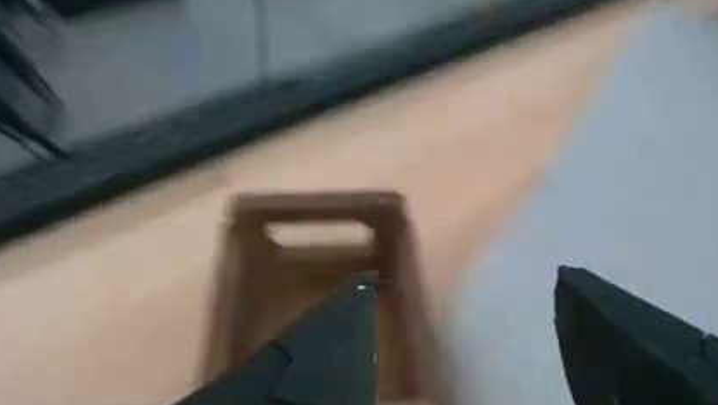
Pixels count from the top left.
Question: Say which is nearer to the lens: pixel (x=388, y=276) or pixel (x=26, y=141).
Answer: pixel (x=388, y=276)

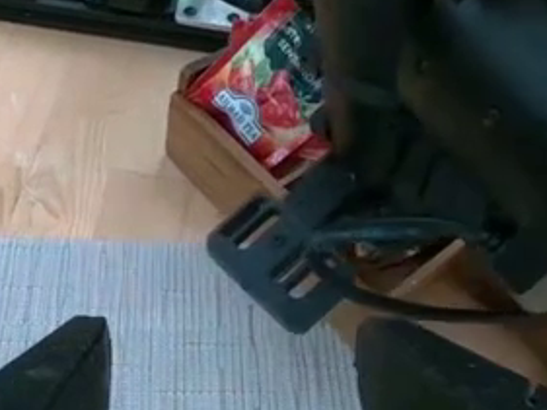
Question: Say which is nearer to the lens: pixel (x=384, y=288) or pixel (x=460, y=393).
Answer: pixel (x=460, y=393)

